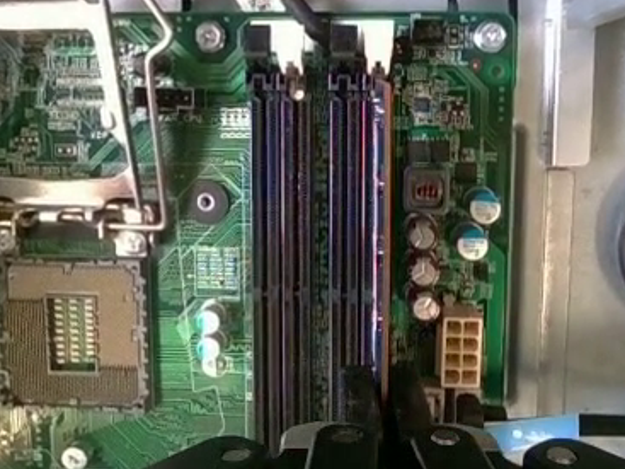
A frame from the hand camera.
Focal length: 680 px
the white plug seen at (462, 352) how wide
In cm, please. 1.1 cm
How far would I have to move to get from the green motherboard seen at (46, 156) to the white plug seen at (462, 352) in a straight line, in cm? 12.1 cm
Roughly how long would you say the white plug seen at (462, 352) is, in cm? 2.2 cm
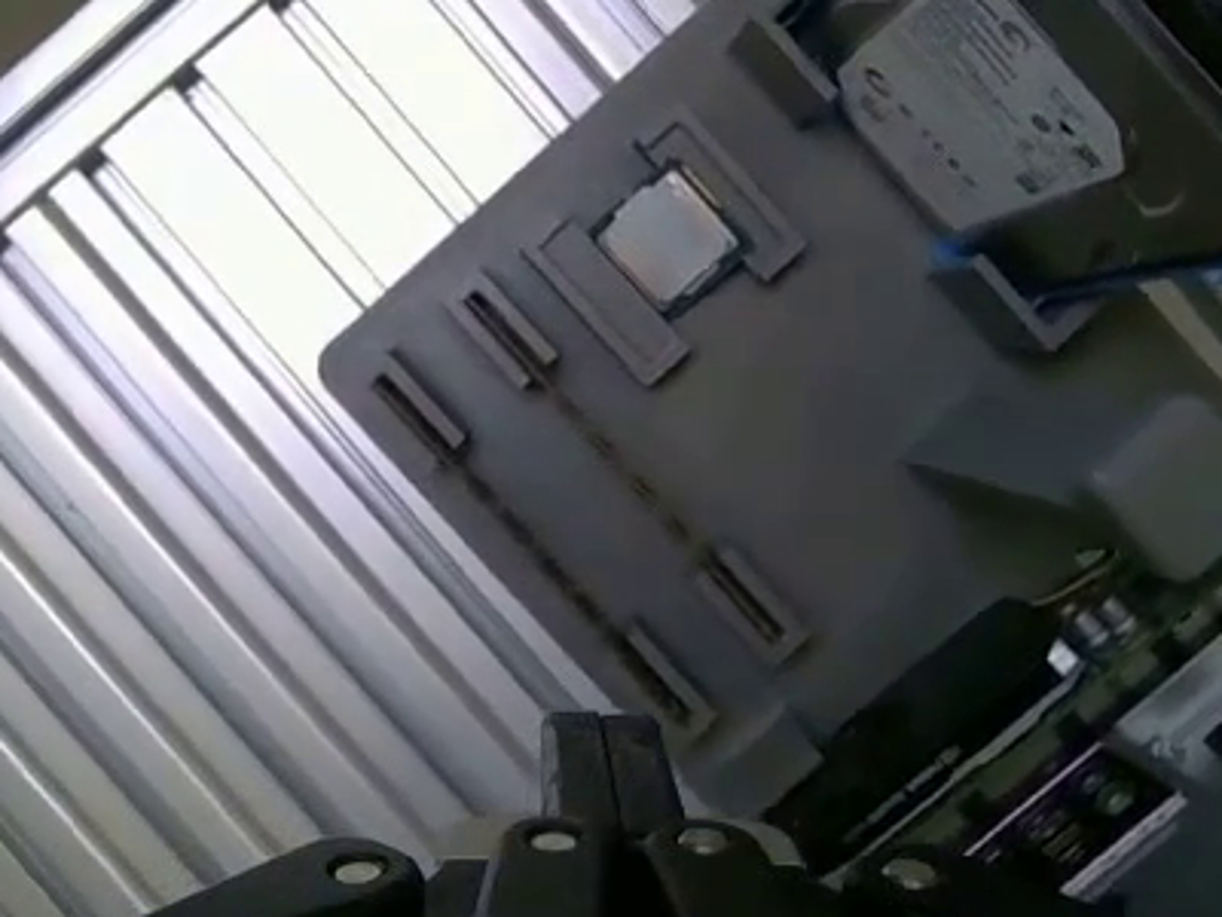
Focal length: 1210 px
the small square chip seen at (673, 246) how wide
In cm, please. 3.3 cm
